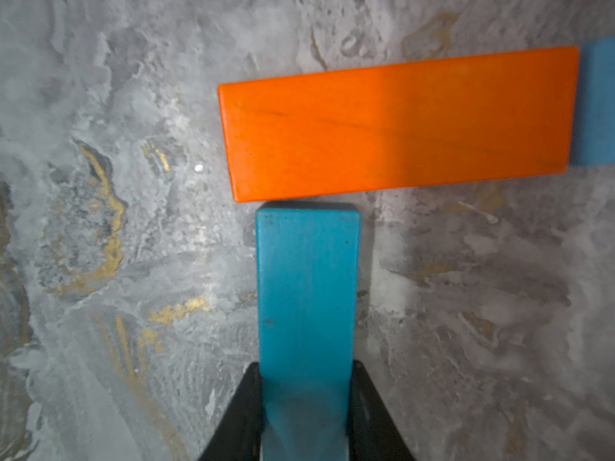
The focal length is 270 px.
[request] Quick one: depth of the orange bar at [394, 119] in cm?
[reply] 6.7 centimetres
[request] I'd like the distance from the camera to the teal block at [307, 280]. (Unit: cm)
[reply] 8.0 centimetres
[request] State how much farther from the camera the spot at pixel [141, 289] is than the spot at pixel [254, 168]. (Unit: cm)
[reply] 2.4 centimetres
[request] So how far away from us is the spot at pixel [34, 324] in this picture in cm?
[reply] 9.8 centimetres
